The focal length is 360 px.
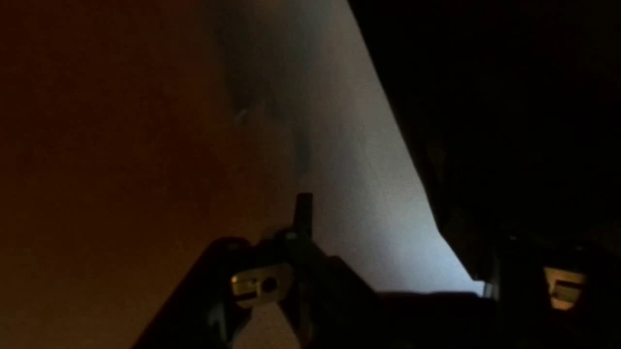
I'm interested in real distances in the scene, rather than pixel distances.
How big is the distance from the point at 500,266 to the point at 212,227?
5.00 inches

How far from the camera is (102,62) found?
0.506 feet

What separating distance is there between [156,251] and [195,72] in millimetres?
86

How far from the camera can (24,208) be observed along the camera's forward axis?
0.145 m

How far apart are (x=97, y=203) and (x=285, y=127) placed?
3.72 inches

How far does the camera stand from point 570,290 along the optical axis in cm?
11.4

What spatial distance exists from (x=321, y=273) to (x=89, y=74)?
13.3 centimetres

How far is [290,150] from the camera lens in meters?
0.192

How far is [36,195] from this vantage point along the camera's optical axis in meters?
0.146

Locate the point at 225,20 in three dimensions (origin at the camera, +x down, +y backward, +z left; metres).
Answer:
(-0.077, -0.175, 0.043)

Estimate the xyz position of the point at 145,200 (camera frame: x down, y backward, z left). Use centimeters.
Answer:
(1.1, -16.3, 7.6)

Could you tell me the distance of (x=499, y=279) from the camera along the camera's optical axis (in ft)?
0.305

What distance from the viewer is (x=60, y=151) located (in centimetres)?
14.9

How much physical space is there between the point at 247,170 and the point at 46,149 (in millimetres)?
84

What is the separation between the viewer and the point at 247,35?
0.180m

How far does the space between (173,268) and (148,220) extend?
0.026 m

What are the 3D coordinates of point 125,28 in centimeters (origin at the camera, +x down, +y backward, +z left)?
(-6.6, -15.8, 8.3)

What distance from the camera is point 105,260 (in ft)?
0.515
